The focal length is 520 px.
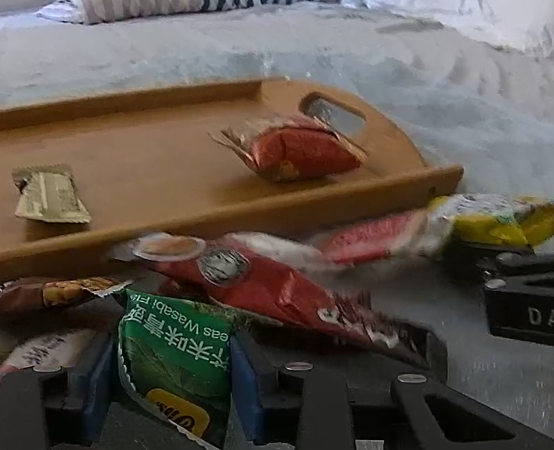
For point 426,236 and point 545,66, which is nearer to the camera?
point 426,236

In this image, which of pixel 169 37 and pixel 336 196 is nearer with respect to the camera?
pixel 336 196

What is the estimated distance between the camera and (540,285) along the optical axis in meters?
0.165

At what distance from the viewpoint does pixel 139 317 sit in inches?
5.72

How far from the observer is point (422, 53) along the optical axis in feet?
2.740

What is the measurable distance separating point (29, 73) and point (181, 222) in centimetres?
51.2

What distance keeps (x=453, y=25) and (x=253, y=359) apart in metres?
1.270

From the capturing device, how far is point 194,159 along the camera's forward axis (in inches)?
14.51

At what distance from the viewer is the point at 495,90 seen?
2.137 feet

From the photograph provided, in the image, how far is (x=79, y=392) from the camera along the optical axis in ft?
0.313

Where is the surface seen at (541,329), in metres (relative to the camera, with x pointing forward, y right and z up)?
(0.156, 0.090, -0.034)

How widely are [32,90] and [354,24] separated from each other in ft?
2.670

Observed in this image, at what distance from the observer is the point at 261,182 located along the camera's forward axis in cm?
34.0

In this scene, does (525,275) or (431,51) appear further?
(431,51)

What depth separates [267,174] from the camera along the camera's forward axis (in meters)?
0.320

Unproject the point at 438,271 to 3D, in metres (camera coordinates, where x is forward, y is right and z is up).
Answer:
(0.261, 0.085, -0.024)

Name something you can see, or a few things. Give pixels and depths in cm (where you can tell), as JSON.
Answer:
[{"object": "long red wrapper", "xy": [277, 292], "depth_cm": 18.6}, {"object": "white-and-red packet", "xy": [382, 237], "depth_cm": 24.0}, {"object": "pale grey-blue bedspread", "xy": [249, 73], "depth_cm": 54.8}, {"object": "red snack pack", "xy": [298, 153], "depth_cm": 32.3}, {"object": "green wasabi-pea packet", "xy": [173, 359], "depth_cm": 13.8}, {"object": "pale pink-and-cream packet", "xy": [33, 355]}]

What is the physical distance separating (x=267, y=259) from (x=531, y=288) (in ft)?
0.321
